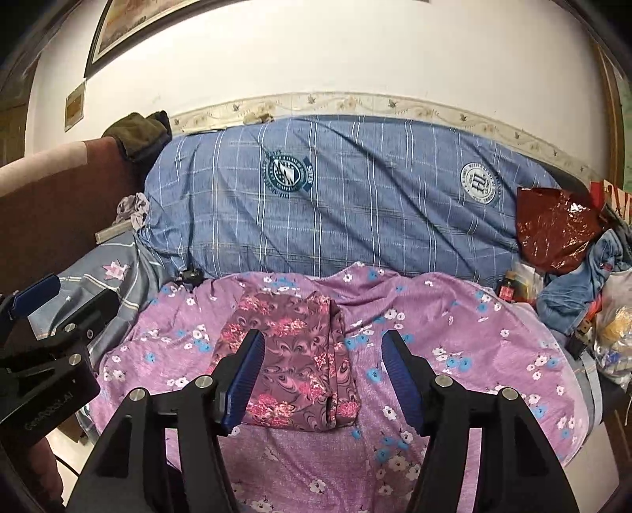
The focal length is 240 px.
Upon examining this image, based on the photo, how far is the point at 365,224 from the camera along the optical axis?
589mm

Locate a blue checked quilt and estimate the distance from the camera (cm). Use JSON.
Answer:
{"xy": [356, 205], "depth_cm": 58.7}

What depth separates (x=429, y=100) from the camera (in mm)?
665

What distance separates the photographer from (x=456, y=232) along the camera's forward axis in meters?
0.566

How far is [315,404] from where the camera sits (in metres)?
0.267

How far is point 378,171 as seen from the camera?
567 millimetres

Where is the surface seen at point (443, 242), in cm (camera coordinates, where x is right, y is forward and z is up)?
(32.3, 57.2, 6.6)

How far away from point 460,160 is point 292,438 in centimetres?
73.6

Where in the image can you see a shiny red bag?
[553, 233]

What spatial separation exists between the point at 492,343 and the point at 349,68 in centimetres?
94.6

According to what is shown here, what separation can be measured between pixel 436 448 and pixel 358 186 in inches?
23.30

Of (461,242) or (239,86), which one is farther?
(239,86)

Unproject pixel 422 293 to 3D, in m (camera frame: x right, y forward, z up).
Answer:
(0.222, 0.489, -0.054)

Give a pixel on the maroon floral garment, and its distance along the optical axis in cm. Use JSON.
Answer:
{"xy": [292, 355], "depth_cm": 34.7}

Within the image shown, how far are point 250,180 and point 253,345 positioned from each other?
1.925 ft

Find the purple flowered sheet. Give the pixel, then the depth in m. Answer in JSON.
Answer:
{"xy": [454, 347], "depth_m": 0.387}

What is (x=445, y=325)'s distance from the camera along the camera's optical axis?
43.9cm

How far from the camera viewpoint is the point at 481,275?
580 mm

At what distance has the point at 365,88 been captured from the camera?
2.239 feet

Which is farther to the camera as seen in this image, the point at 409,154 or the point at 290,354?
the point at 409,154

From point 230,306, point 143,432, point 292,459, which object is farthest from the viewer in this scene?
point 230,306
